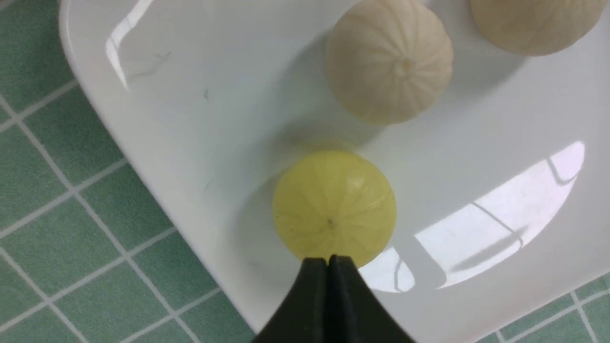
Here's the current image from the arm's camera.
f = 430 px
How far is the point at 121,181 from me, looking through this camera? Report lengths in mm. 205
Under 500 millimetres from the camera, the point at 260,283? yes
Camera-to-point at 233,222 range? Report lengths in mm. 206
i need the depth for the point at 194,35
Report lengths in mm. 181
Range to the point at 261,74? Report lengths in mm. 190
